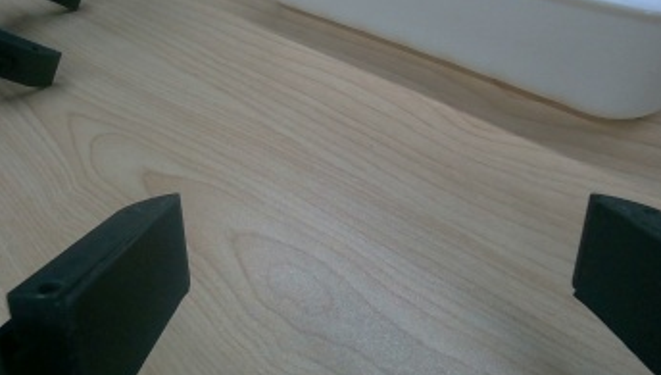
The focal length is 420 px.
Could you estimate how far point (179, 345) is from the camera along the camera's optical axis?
0.13m

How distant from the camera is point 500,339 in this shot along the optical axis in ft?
0.38

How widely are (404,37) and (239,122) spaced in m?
0.09

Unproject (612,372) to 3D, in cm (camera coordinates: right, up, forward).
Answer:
(7.2, -4.7, 10.5)

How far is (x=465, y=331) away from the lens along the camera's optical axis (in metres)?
0.12

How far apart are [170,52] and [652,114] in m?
0.24

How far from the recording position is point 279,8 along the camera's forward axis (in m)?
0.25

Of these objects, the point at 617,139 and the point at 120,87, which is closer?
the point at 617,139

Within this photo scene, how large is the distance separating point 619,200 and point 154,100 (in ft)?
0.66

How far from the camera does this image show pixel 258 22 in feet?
0.81

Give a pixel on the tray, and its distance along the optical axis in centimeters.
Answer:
(514,37), 15.2 centimeters

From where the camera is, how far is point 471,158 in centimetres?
15.7

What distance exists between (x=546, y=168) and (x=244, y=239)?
0.11m

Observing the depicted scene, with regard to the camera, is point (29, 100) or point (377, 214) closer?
point (377, 214)

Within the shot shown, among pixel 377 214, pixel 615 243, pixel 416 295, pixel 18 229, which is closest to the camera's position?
pixel 615 243

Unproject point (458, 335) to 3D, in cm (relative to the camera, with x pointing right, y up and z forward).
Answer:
(3.6, -4.2, 11.7)

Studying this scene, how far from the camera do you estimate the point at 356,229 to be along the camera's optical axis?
0.475 feet

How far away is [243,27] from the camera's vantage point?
246 mm
